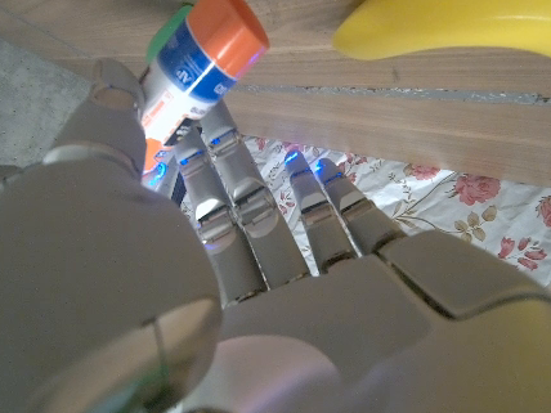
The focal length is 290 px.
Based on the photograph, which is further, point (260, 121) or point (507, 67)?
point (260, 121)

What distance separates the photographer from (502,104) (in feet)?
0.822

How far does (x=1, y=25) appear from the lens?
51.9 cm

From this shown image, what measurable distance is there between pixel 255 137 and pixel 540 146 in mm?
564

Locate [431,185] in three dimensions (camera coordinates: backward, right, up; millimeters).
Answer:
(-501, 278, 33)

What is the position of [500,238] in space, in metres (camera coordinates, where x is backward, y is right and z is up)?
(-0.424, 0.342, -0.045)

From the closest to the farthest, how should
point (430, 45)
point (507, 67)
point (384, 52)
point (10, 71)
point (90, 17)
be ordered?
point (430, 45) < point (384, 52) < point (507, 67) < point (90, 17) < point (10, 71)

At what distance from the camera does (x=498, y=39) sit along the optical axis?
144mm

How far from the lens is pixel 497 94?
0.239 m

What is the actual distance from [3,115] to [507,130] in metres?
0.891

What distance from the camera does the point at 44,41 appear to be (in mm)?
535

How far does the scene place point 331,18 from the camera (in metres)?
0.219

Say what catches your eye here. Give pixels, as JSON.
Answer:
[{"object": "glue stick", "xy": [196, 63]}]

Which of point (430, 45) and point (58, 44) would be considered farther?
point (58, 44)

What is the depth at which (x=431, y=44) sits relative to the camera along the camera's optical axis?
0.528ft

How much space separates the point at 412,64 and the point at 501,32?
4.12 inches

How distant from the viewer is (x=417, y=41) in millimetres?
163

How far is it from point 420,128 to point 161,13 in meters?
0.314
